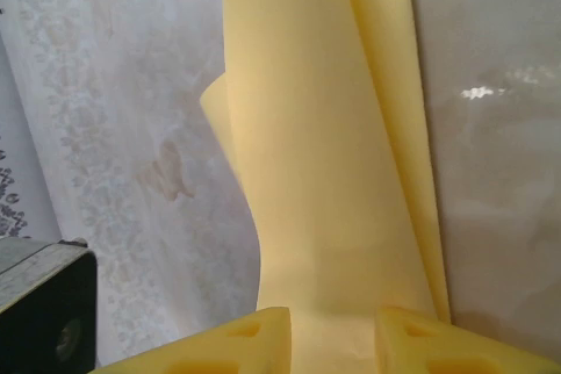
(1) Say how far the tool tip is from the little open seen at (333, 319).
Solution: 8 millimetres
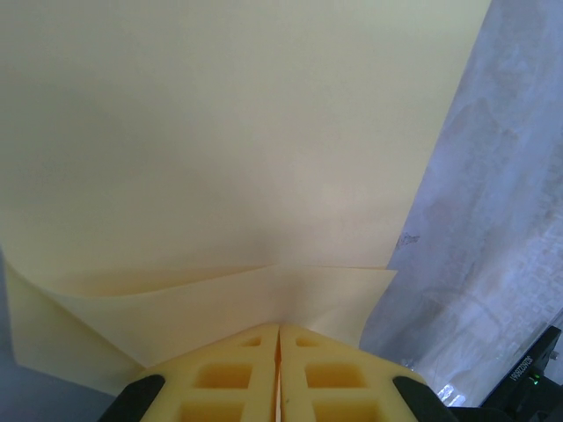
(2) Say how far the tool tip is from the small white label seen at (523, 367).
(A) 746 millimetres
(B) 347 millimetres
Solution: B
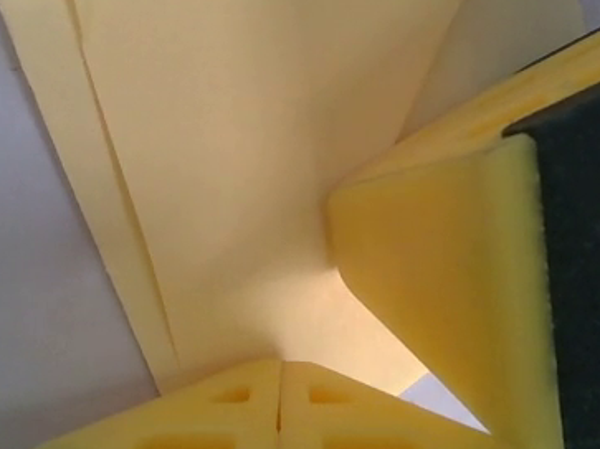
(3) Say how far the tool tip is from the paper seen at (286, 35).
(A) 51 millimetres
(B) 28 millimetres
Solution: A
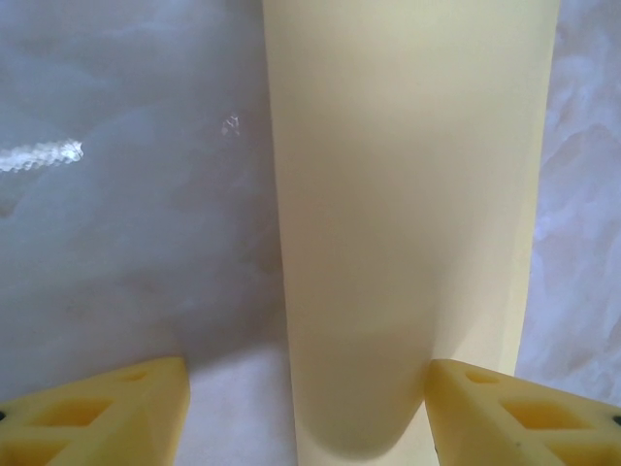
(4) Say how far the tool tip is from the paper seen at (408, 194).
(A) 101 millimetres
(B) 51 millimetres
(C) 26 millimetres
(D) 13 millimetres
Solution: B
